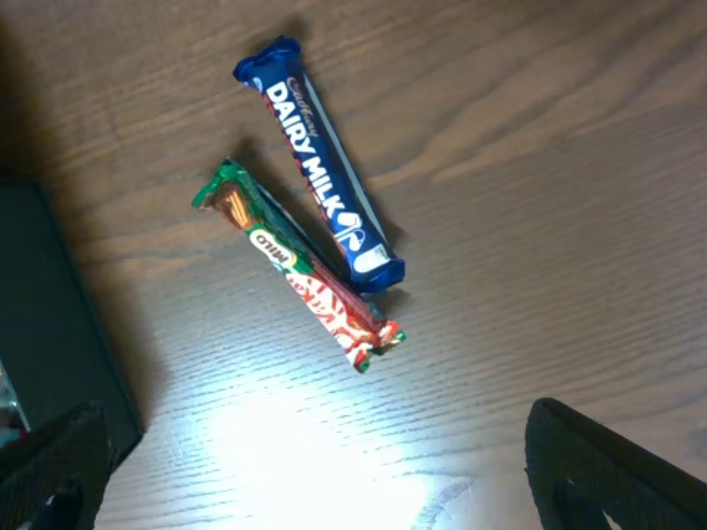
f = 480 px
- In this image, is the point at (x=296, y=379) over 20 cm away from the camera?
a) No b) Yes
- b
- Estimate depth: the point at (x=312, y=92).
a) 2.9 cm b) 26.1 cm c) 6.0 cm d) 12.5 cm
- b
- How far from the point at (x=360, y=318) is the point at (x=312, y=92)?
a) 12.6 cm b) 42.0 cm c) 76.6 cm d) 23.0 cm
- a
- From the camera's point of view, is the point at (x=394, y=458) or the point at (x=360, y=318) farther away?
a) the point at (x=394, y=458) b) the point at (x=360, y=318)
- a
